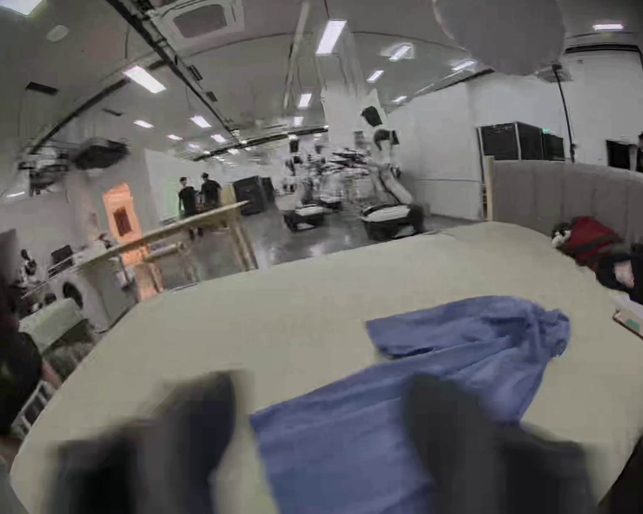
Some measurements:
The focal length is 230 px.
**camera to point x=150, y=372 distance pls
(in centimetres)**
44.0 centimetres

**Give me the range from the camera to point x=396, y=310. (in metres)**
0.544 metres

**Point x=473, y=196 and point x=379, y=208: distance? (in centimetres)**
118.4 centimetres

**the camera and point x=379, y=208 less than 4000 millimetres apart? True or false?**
true

